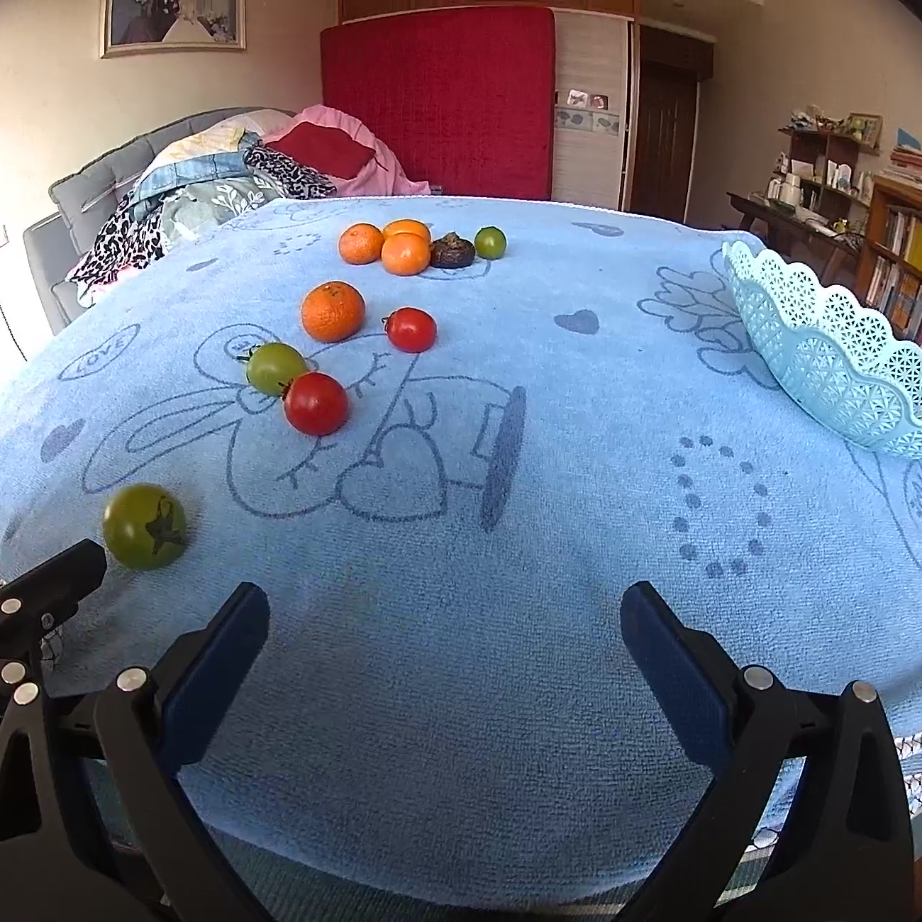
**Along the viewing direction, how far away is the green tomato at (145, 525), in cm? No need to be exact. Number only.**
13

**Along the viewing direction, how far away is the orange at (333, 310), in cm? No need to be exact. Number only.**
24

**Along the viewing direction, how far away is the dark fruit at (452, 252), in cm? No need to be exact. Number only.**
32

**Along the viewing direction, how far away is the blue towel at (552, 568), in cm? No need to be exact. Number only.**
14

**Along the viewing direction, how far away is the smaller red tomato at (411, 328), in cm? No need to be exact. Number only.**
23

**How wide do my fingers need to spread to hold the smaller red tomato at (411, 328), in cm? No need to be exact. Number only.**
3

